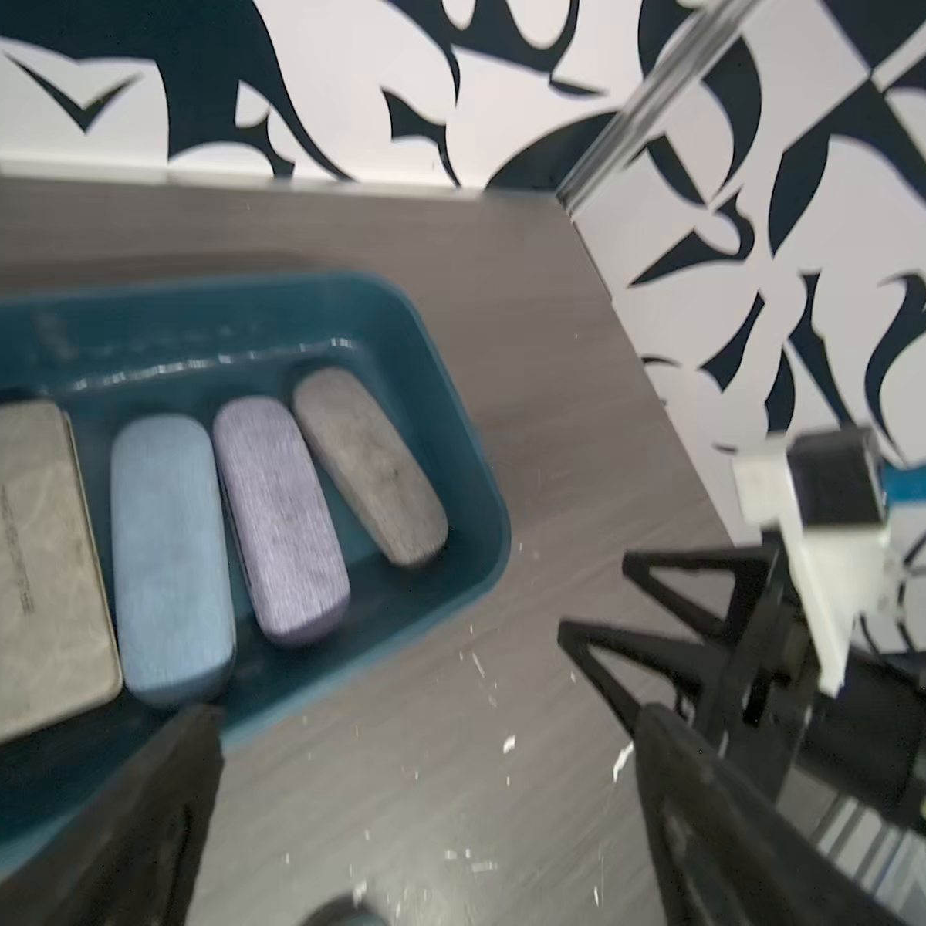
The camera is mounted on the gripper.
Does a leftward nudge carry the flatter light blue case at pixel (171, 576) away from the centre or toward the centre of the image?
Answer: Away from the centre
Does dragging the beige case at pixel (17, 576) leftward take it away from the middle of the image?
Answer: Yes
